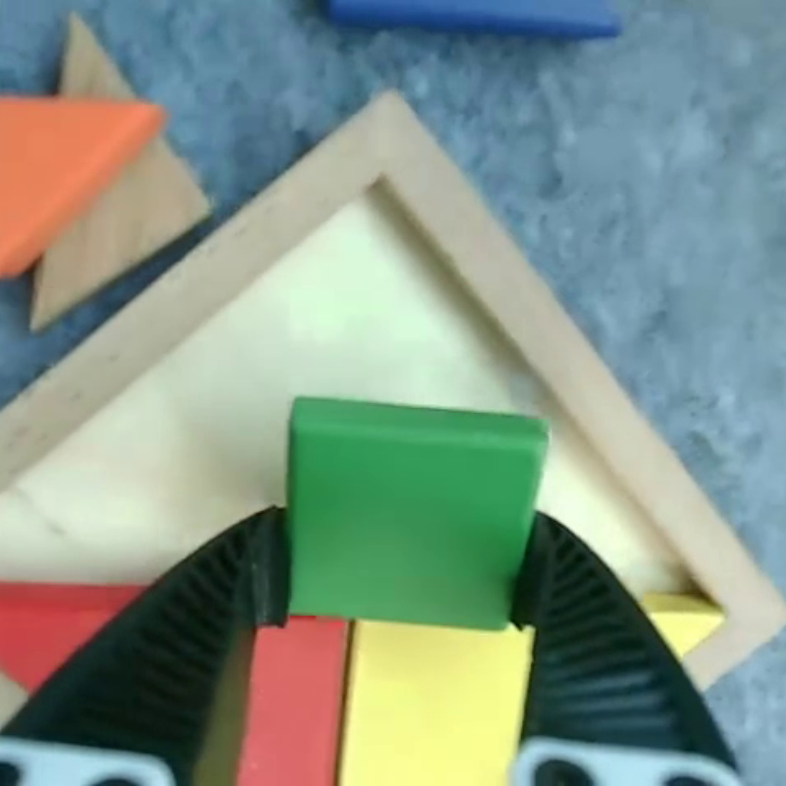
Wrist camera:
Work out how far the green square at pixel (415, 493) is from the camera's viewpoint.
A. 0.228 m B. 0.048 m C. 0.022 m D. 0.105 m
D

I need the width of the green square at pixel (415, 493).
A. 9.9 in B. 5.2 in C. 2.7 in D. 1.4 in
D

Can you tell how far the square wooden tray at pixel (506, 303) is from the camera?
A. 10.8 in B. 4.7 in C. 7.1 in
B

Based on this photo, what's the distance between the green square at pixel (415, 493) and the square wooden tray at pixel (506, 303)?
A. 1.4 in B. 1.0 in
A

